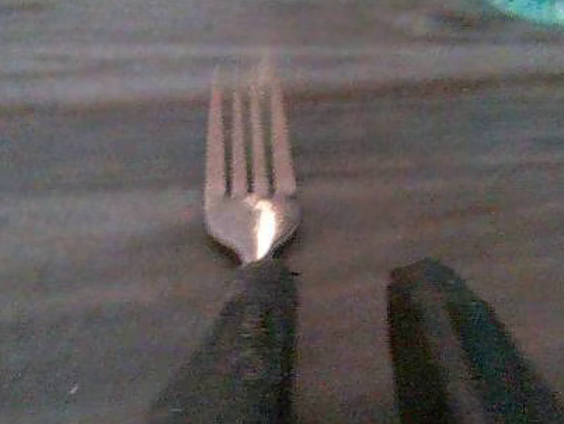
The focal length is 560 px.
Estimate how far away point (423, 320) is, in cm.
7.8
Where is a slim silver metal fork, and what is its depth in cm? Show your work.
Location: (251, 208)
Edges: (206, 172), (291, 164)
Size in the image = sqrt((291 - 206)**2 + (172 - 164)**2) = 85 px
Actual size ~ 2.2 cm
Depth = focal length * actual size / size in the image = 560 * 2.2 / 85 = 14.5 cm
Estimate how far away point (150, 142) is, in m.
0.148
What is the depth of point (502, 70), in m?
0.185
